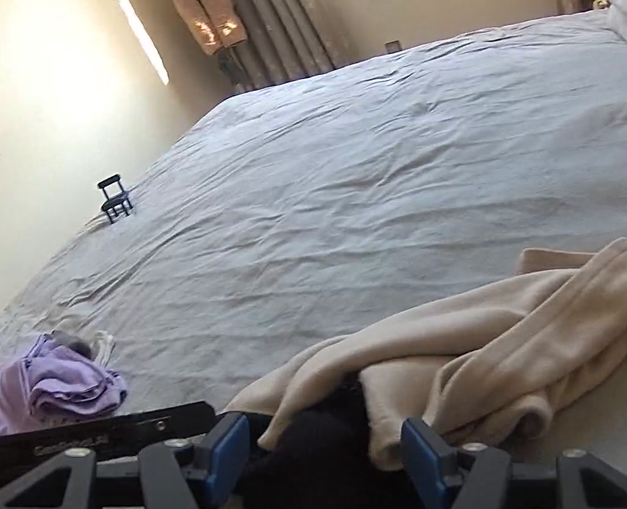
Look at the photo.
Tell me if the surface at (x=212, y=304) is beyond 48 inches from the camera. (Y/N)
N

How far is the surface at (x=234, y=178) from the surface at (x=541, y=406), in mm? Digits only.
811

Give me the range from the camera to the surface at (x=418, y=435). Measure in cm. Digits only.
10.8

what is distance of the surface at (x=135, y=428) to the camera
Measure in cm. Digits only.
19.9

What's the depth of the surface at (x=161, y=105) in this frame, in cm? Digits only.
233.0

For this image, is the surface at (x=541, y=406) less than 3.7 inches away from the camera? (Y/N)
N

